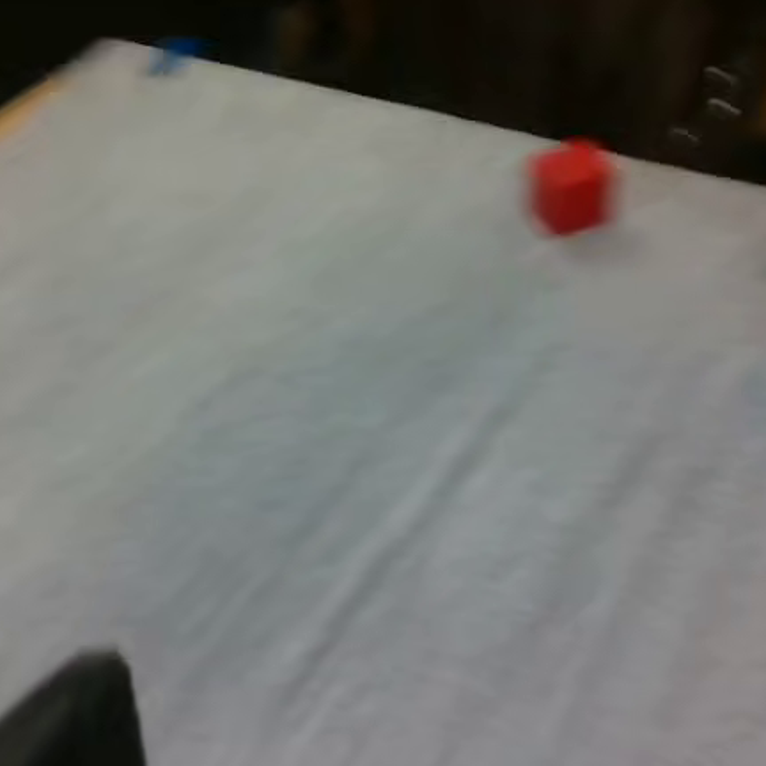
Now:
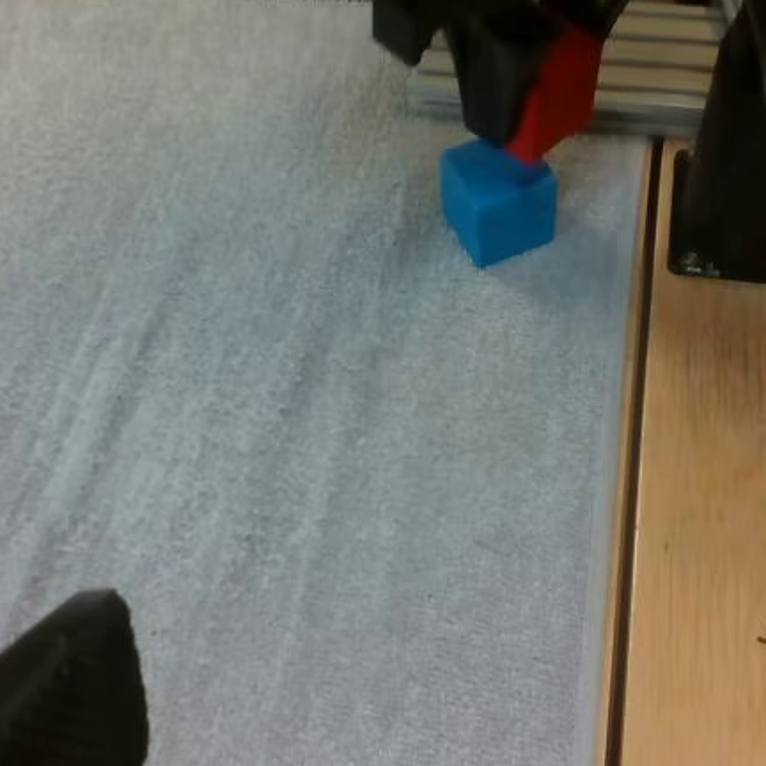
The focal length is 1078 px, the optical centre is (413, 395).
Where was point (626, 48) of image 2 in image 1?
out of view
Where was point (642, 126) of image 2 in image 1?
out of view
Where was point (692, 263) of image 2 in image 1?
out of view
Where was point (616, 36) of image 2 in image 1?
out of view
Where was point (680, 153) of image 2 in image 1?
out of view
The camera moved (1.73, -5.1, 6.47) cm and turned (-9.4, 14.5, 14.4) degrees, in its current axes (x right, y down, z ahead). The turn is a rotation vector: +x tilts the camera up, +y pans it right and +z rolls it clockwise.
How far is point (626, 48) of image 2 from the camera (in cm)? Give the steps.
In image 1: out of view, so can't triangulate
Estimated depth ≈ 55.9 cm
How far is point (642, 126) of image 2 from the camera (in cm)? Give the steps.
In image 1: out of view, so can't triangulate
Estimated depth ≈ 54.6 cm
